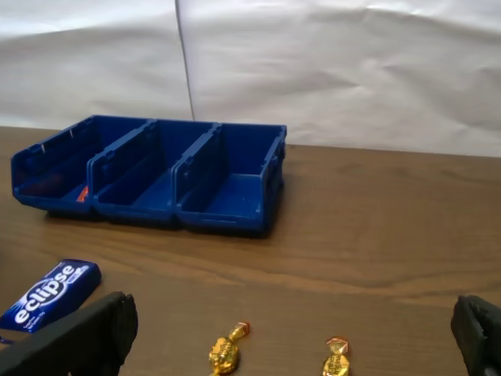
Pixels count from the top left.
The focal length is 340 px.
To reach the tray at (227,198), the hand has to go left.
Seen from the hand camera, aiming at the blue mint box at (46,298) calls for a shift down.
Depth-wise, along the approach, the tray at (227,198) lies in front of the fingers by 32 centimeters.
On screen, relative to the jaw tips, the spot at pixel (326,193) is higher.
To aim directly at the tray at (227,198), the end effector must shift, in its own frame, down.
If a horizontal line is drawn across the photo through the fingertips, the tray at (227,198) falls above it.
